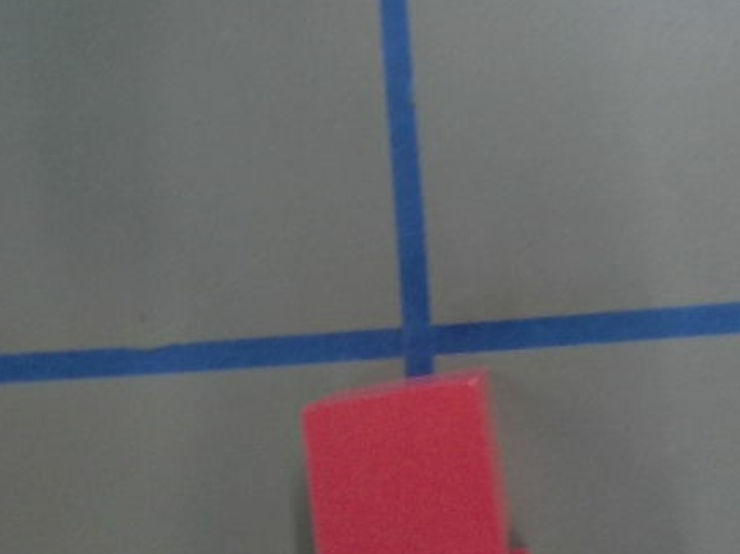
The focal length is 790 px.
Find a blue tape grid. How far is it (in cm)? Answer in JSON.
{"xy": [418, 340], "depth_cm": 26.6}
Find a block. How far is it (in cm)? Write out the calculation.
Position in the image: (403, 464)
Opposite edges: (311, 495), (500, 469)
Size in pixels = √((500 − 311)² + (495 − 469)²) = 191 px
Actual size ≈ 5.2 cm
Distance = focal length × actual size / size in pixels = 790 × 5.2 / 191 = 21.5 cm
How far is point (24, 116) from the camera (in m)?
0.29
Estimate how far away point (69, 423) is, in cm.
27.6
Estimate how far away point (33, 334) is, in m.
0.28
